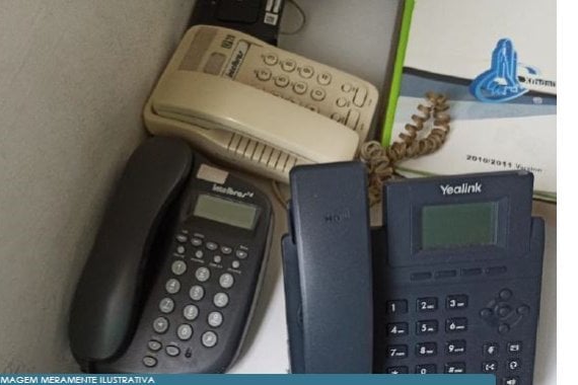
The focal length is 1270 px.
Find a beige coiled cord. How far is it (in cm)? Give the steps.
Pixel: (407, 144)
Edge pixels: (368, 181), (447, 104)
Size in the image = √((447 - 368)² + (181 - 104)²) = 110 px
Real size ≈ 9.9 cm
Distance from the camera = focal length · real size / size in the image = 1270 · 9.9 / 110 = 114.3 cm
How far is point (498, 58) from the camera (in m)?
1.172
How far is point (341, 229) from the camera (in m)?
0.959
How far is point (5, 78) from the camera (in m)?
0.889
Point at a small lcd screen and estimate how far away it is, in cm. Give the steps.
Pixel: (459, 225)
Edge pixels: (422, 229), (497, 221)
Size in the image = √((497 - 422)² + (229 - 221)²) = 75 px
Real size ≈ 5.9 cm
Distance from the camera = focal length · real size / size in the image = 1270 · 5.9 / 75 = 99.9 cm
